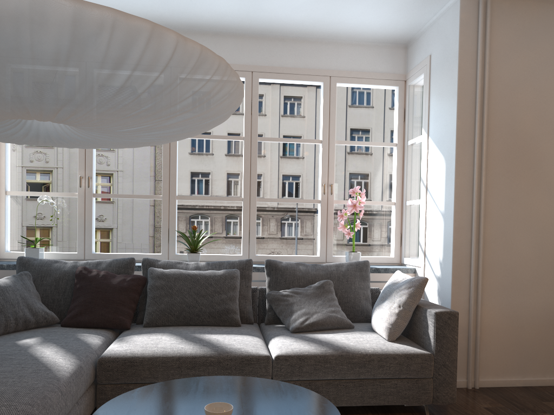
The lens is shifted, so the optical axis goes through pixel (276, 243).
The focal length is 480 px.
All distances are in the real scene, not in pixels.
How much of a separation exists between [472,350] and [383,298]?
2.67 ft

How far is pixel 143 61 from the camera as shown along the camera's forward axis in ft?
4.19

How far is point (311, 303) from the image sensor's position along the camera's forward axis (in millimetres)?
3328

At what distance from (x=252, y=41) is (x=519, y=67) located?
212cm

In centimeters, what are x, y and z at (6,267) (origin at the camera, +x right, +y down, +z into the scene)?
(-206, 18, 364)

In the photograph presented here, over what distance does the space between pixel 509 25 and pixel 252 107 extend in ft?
6.70

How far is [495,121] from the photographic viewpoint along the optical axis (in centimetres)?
342

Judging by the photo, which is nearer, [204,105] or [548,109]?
[204,105]

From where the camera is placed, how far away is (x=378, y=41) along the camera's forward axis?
422cm

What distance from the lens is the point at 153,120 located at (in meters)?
1.60

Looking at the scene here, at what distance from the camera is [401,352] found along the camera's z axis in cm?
281

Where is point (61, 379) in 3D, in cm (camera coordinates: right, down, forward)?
(-97, 61, 215)

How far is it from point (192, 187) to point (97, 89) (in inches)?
2324

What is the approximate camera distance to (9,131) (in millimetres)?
1797

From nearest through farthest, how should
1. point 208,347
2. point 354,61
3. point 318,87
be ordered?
point 208,347 < point 354,61 < point 318,87

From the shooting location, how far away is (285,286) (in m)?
3.53

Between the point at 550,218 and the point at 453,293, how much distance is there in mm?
912

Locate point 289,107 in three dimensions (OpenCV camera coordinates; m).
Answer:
(1.52, -16.31, 57.23)

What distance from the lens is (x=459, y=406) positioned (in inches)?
121

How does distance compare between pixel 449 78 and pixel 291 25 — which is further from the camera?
pixel 291 25

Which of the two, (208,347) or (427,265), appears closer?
(208,347)

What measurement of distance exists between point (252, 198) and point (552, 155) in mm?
2327

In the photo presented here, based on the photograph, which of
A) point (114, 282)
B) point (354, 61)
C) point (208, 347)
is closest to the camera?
point (208, 347)
